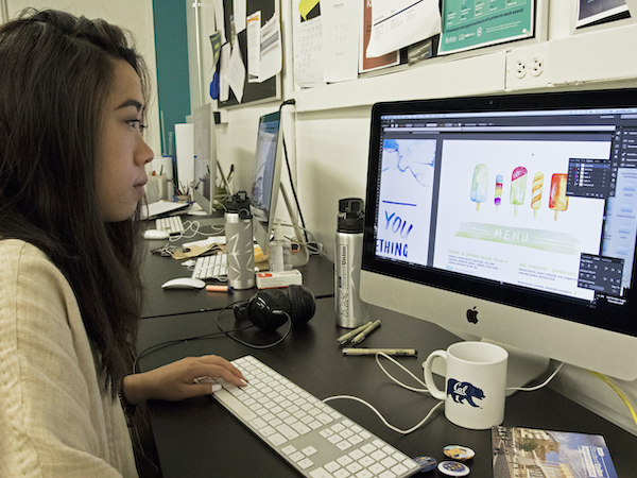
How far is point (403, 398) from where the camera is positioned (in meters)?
0.73

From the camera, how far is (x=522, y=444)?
1.98 ft

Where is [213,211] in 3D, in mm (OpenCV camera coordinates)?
(-524, -136, 2434)

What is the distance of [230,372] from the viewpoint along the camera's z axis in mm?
778

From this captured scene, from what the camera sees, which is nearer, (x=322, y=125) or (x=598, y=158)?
(x=598, y=158)

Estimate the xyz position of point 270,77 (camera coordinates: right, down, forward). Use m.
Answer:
(-0.20, -0.67, 2.01)

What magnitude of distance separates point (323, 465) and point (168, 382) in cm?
30

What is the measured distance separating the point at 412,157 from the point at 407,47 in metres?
0.46

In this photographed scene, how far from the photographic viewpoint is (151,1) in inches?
142

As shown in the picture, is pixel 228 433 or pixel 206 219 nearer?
pixel 228 433

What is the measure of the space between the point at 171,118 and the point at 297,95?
222 cm

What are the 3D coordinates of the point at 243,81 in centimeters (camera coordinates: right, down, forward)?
(-37, -77, 238)

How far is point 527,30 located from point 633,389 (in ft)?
1.99

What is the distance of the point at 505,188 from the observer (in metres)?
0.71

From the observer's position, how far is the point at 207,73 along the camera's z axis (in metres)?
3.31

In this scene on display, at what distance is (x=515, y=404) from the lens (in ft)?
2.32

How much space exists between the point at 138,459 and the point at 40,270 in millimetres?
666

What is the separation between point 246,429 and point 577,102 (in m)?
0.62

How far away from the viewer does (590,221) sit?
63cm

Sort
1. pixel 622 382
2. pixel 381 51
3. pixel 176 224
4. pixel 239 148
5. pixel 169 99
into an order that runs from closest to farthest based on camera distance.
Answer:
pixel 622 382, pixel 381 51, pixel 176 224, pixel 239 148, pixel 169 99

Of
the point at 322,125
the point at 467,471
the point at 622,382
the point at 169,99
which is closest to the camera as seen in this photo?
the point at 467,471

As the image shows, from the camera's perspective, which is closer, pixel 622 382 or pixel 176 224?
pixel 622 382

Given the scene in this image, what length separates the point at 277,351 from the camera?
91cm
